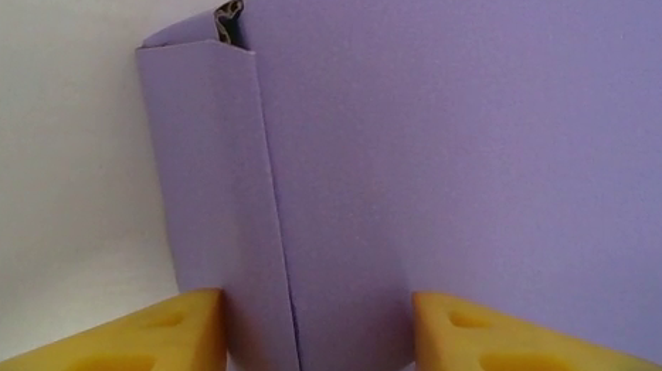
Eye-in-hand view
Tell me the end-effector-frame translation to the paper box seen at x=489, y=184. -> 2.7 cm right, then 2.1 cm up, then 0.8 cm forward
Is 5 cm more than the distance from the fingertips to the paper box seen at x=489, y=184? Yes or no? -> yes
